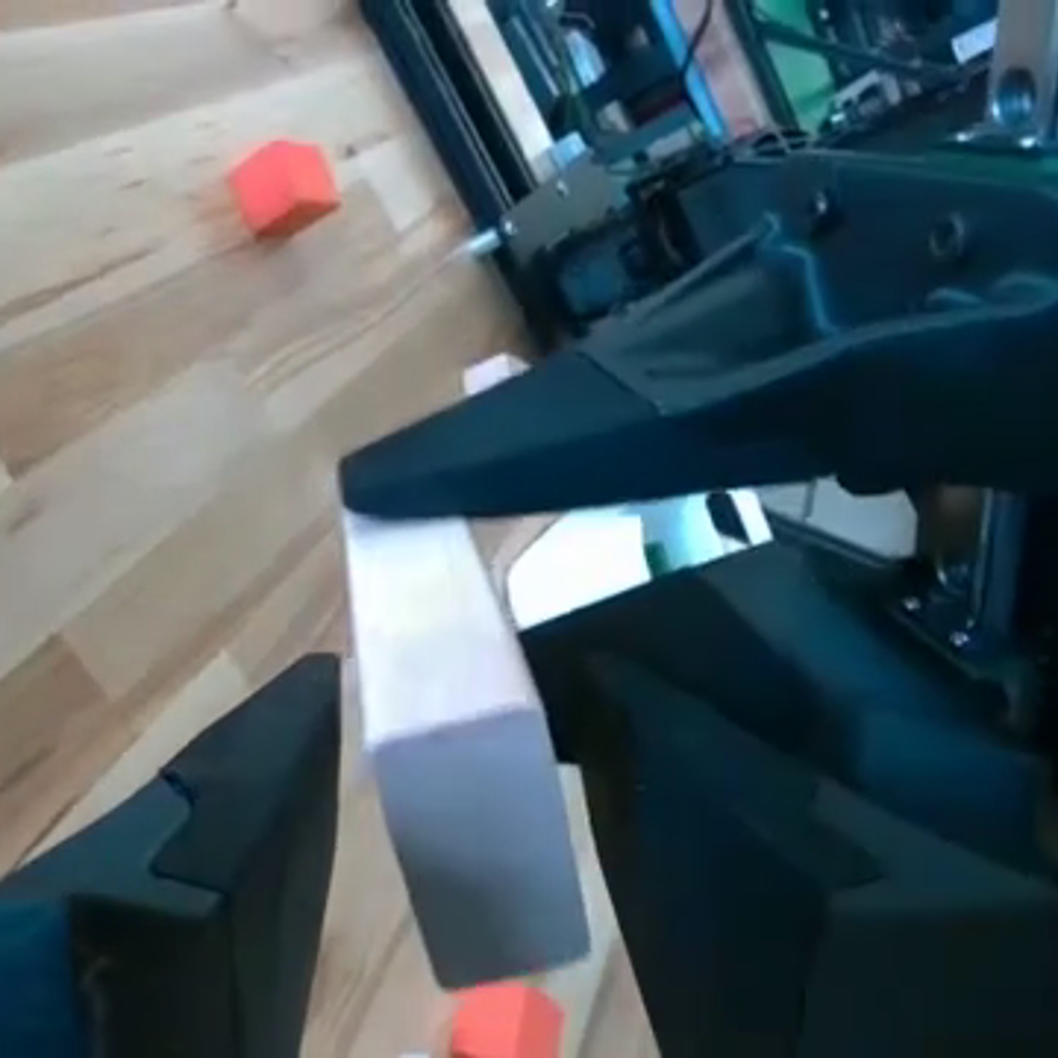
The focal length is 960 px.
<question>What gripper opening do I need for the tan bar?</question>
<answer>Approx. 1.6 centimeters.</answer>
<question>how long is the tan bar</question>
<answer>Approx. 5.2 centimeters.</answer>
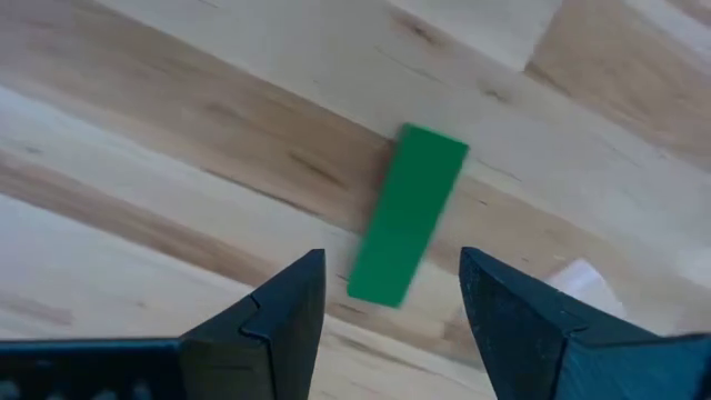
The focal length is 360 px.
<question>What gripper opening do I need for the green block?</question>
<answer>Approx. 2.7 centimeters.</answer>
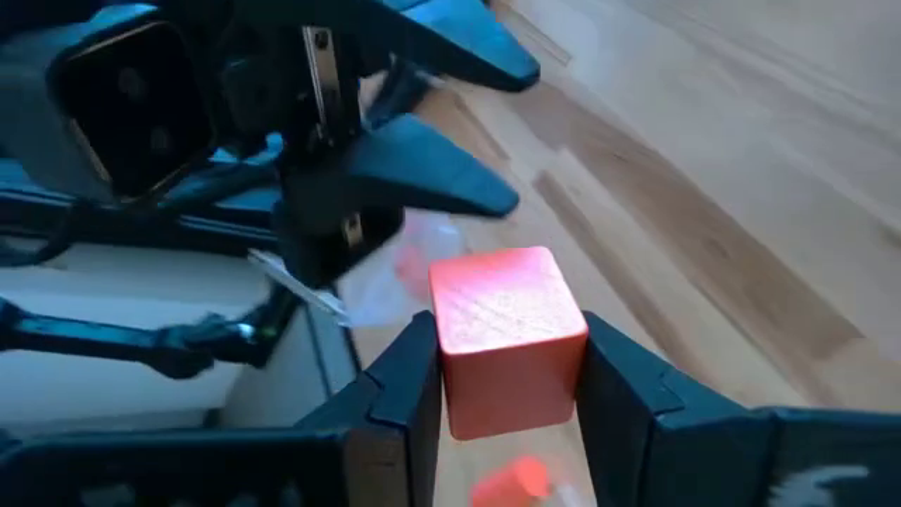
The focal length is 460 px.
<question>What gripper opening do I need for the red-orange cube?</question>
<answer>Approx. 2.8 centimeters.</answer>
